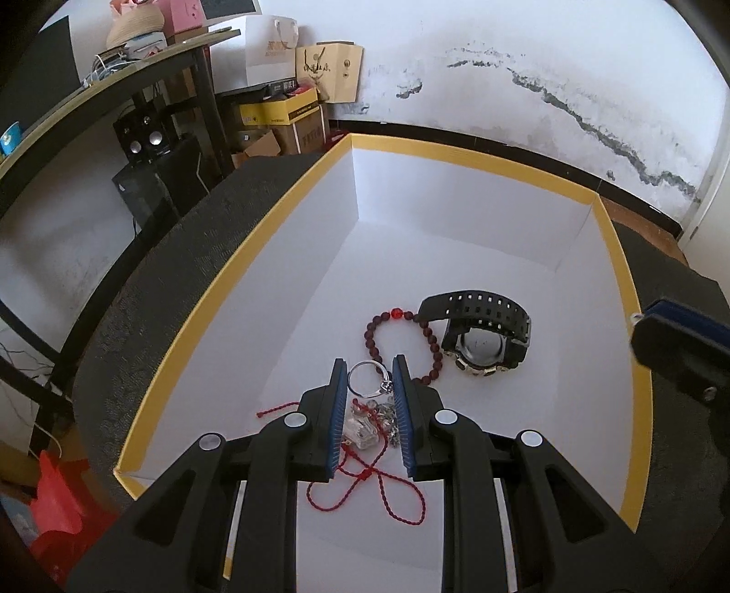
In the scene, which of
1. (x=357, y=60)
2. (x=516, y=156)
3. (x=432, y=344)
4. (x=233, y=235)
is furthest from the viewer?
(x=516, y=156)

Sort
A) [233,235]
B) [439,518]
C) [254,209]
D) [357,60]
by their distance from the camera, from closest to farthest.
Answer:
[439,518], [233,235], [254,209], [357,60]

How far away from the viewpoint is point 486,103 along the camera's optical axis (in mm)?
1053

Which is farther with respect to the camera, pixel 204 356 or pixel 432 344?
pixel 432 344

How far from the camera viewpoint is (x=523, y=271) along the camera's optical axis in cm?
25.2

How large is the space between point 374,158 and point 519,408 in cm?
24.7

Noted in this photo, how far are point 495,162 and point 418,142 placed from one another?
0.222 feet

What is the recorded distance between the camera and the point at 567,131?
0.966 metres

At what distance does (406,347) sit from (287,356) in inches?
3.73

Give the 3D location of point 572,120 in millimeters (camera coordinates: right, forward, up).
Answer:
(1037, 905, 885)

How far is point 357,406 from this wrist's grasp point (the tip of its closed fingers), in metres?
0.071

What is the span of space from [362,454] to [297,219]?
170 millimetres

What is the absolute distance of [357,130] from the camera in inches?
55.46

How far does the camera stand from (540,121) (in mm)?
1000

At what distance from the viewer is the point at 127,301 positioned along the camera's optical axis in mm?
260

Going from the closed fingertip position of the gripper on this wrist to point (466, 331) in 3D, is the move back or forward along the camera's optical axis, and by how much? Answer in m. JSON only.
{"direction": "forward", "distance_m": 0.047}

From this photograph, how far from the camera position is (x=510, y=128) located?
1.109 m

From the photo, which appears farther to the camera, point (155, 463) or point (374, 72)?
point (374, 72)

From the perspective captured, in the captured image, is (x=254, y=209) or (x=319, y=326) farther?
(x=254, y=209)

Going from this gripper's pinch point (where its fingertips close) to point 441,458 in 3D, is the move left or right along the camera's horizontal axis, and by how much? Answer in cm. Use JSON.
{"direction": "right", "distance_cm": 2.1}

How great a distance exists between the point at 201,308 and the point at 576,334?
26.4 centimetres

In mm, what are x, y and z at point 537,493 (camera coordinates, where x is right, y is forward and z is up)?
(39, 43, -45)

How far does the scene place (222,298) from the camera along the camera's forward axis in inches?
5.37

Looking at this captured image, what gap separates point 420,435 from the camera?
7.3 centimetres

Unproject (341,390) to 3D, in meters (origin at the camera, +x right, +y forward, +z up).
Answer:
(-0.009, 0.098, -0.034)

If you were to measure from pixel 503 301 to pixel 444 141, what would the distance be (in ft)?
4.770

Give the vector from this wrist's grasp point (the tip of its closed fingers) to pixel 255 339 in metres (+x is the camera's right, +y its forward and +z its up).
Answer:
(-0.074, 0.046, 0.006)
